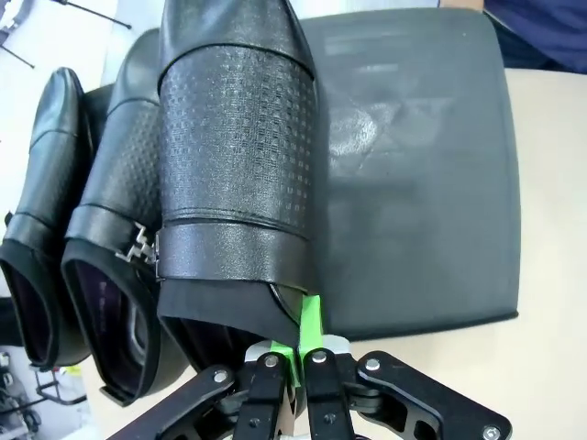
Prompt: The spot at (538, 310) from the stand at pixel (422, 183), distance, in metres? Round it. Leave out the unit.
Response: 0.21

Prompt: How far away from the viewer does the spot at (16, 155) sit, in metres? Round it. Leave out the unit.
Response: 1.54

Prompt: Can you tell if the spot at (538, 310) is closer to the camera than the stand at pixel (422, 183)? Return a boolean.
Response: false

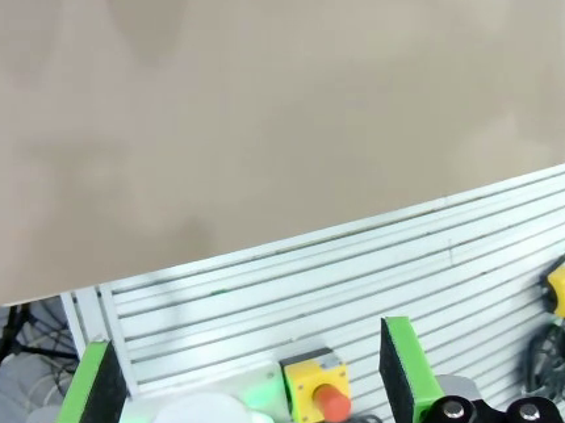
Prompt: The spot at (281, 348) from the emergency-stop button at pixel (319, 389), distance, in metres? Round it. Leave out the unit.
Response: 0.08

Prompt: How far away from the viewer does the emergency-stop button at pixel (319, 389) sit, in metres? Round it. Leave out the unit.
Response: 0.56

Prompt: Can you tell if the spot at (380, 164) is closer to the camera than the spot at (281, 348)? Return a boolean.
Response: true

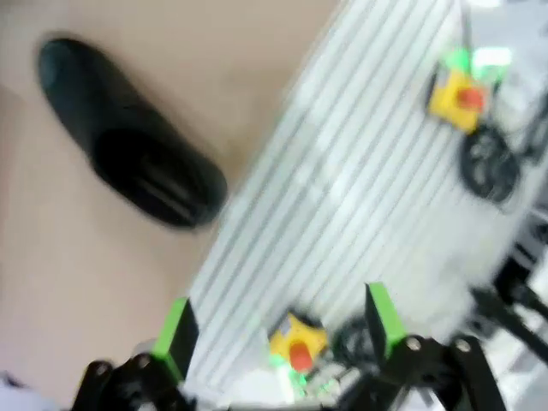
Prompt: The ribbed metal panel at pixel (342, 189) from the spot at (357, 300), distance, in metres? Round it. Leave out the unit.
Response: 0.22

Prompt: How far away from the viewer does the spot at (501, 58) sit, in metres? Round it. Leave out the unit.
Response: 0.37

